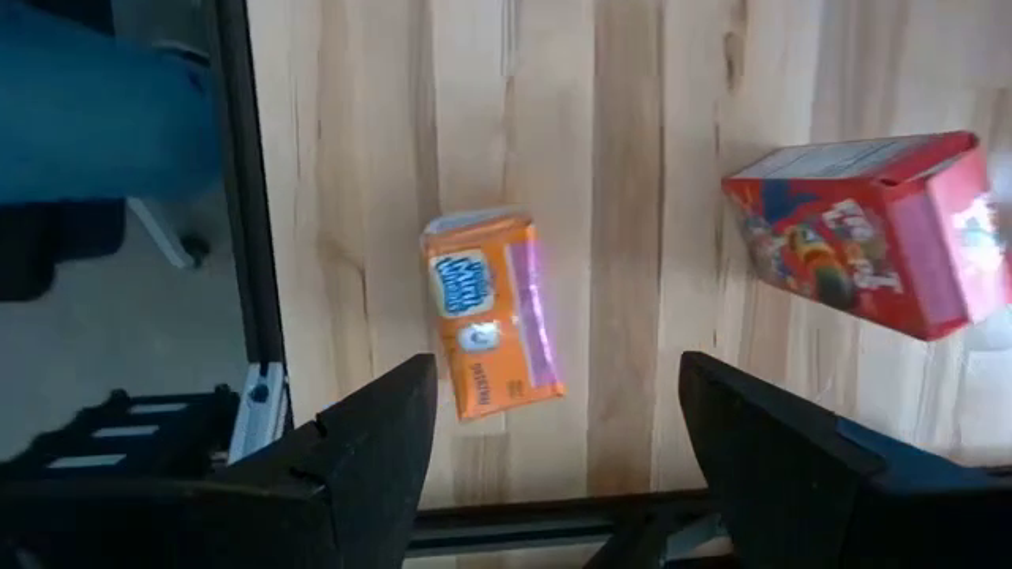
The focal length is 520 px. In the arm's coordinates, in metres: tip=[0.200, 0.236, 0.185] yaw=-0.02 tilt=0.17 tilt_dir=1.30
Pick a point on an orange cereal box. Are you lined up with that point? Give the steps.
Orange cereal box: at (479, 247)
Where the gripper would land: (536, 295)
Error right in the image: about -0.019 m
Error up in the image: about 0.017 m
Image right, in the arm's axes = (cos(yaw), sin(yaw)) = (cos(-0.02), sin(-0.02)) = (1.000, -0.020)
Image up, in the arm's axes = (-sin(yaw), cos(yaw)) = (0.020, 1.000)
Move = error right * image right + error up * image up = -0.019 * (1.000, -0.020) + 0.017 * (0.020, 1.000) = (-0.019, 0.017) m
Goal = tip + move = (0.200, 0.236) + (-0.019, 0.017) = (0.181, 0.253) m
Distance to move = sqrt((-0.019)^2 + 0.017^2) = 0.025 m
Lined up (within 0.02 m)? 0.025 >= 0.02, so no
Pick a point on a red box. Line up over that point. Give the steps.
Red box: at (865, 218)
Where the gripper would land: (536, 295)
Error right in the image: about 0.136 m
Error up in the image: about 0.026 m
Image right, in the arm's axes = (cos(yaw), sin(yaw)) = (cos(-0.02), sin(-0.02)) = (1.000, -0.020)
Image up, in the arm's axes = (-sin(yaw), cos(yaw)) = (0.020, 1.000)
Move = error right * image right + error up * image up = 0.136 * (1.000, -0.020) + 0.026 * (0.020, 1.000) = (0.137, 0.023) m
Goal = tip + move = (0.200, 0.236) + (0.137, 0.023) = (0.337, 0.259) m
Distance to move = sqrt(0.137^2 + 0.023^2) = 0.139 m
Lined up before moving (within 0.02 m)? 0.139 >= 0.02, so no
